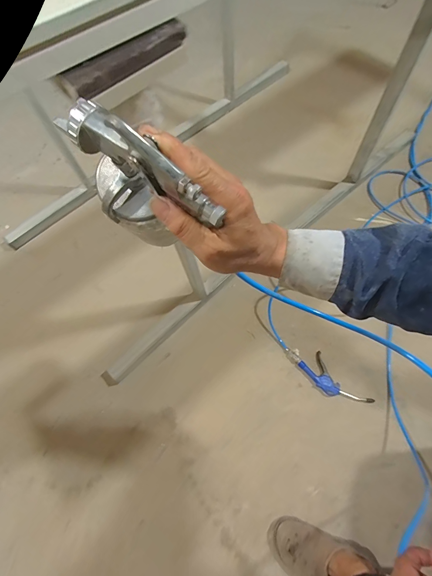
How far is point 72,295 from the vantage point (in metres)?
1.162

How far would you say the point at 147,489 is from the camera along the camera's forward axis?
89.0 cm

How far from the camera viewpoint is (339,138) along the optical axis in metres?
1.434

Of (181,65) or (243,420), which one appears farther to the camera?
(181,65)

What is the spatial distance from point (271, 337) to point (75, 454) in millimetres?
715

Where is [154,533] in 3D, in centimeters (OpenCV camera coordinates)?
(-17.7, 70.7, 86.8)

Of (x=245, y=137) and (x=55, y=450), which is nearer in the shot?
(x=55, y=450)

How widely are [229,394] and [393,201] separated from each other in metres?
1.023

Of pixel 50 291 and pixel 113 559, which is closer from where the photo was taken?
pixel 113 559

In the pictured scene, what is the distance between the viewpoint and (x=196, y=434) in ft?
3.062

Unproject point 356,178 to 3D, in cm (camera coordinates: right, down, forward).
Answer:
(57.3, -44.5, 122.3)

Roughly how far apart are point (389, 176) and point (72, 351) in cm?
147.3

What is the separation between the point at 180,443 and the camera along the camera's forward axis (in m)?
0.927

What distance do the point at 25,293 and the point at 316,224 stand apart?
1.181 meters

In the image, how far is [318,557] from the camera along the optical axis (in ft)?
2.466

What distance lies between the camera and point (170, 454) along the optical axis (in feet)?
3.029

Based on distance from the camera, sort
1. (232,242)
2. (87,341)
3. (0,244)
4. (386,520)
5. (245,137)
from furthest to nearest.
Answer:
1. (245,137)
2. (0,244)
3. (87,341)
4. (386,520)
5. (232,242)

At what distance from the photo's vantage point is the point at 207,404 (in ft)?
3.193

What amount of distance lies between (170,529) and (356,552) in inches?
19.63

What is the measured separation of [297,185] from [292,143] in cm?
31.7

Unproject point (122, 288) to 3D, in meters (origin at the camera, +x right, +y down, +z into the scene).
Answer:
(-0.363, 0.001, 1.162)

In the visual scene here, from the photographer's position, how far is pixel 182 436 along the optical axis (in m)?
0.934

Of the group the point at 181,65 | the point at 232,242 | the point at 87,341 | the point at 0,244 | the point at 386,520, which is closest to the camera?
the point at 232,242
